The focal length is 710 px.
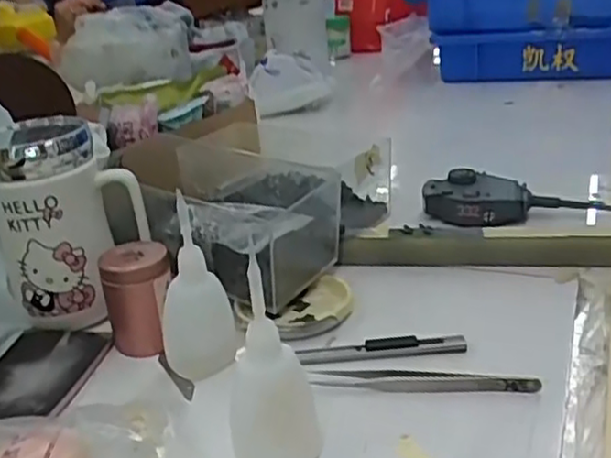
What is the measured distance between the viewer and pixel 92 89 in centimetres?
64.6

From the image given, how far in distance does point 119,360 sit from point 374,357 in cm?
16.7

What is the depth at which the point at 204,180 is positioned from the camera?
2.096 ft

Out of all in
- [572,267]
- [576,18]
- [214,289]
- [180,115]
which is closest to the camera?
[214,289]

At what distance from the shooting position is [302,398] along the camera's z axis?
34.3 cm

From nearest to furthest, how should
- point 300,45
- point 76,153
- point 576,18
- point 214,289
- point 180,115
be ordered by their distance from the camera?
point 214,289 → point 76,153 → point 180,115 → point 576,18 → point 300,45

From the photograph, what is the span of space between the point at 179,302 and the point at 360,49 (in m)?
1.06

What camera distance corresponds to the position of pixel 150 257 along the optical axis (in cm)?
45.2

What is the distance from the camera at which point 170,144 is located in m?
0.62

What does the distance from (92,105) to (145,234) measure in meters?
0.20

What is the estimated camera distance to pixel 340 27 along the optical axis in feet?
4.40

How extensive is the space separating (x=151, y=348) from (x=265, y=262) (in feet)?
0.31

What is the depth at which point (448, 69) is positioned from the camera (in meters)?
1.14

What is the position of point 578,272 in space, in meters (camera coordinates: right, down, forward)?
(0.196, 0.031, 0.516)

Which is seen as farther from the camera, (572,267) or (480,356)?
(572,267)

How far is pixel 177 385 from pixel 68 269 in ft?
0.38

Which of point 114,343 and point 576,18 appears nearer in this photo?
point 114,343

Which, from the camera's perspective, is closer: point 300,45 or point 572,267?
point 572,267

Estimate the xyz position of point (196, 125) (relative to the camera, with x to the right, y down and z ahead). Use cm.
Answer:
(-10.9, -10.4, 70.3)

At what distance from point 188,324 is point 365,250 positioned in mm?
177

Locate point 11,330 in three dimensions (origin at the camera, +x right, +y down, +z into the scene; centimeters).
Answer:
(-20.6, 7.1, 48.8)

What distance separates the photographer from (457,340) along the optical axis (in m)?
0.44

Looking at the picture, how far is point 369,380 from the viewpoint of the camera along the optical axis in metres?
0.41
